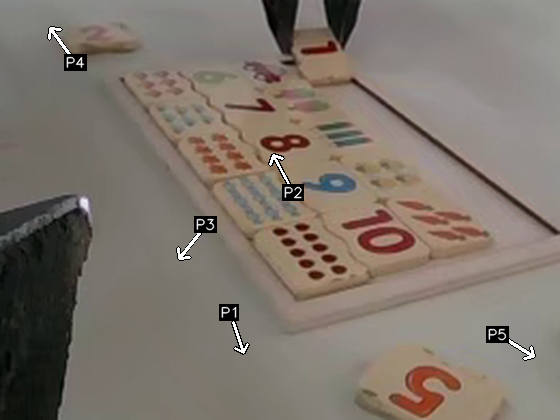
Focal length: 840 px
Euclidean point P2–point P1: 12 cm
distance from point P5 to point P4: 32 cm
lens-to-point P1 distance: 24 cm
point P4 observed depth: 45 cm
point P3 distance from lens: 28 cm
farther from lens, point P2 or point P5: point P2
